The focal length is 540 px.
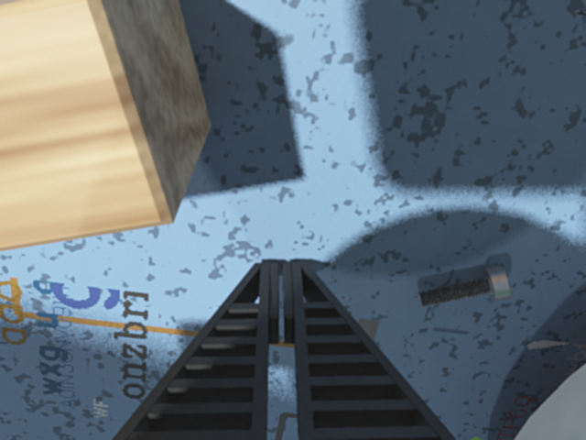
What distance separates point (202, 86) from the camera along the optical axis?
0.101 metres

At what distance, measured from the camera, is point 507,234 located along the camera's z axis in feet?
0.386

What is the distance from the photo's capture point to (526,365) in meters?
0.136

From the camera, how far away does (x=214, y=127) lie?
0.105 meters

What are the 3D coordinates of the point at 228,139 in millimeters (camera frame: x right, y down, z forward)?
(-13, -16, 106)

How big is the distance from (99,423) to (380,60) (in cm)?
11.8

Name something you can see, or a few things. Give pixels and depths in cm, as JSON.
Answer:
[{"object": "bolt", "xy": [470, 288], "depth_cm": 11.9}, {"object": "block", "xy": [94, 117], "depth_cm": 6.1}]

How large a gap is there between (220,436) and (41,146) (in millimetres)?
44

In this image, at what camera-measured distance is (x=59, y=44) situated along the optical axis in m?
0.057

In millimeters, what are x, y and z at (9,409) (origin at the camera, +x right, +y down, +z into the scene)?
(-75, 50, 141)

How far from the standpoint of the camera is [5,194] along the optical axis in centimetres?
6.6

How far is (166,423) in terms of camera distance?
0.078m

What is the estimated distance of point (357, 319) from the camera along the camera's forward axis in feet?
0.421
